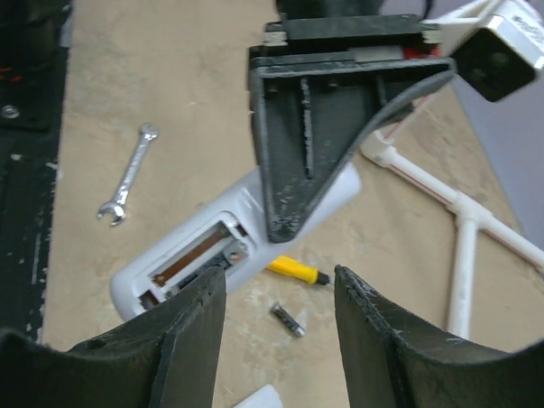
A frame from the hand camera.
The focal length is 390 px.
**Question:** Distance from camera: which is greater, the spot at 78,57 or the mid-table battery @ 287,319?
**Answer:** The spot at 78,57.

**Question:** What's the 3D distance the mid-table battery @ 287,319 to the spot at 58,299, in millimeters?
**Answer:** 213mm.

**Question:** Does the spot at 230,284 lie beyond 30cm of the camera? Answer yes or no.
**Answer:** No.

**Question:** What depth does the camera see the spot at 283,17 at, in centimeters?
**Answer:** 20.4cm.

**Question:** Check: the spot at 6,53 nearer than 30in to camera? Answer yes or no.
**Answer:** Yes.

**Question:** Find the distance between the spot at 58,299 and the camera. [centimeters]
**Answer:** 33.7cm.

